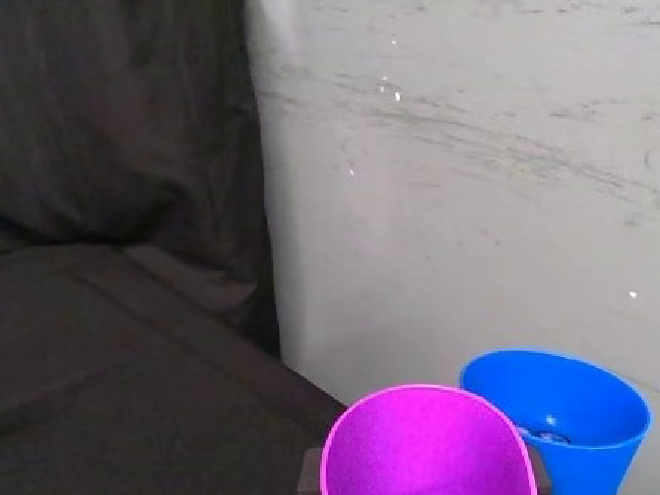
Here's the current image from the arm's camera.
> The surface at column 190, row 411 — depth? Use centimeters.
Approx. 47 centimeters.
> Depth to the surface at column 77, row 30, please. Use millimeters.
Approx. 649 millimeters.
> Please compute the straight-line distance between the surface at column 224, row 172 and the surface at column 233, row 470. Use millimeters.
Approx. 445 millimeters.
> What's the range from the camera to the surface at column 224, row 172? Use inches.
Approx. 30 inches.
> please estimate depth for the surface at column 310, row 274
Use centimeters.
Approx. 97 centimeters.
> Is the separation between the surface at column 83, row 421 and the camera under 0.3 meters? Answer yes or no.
No.
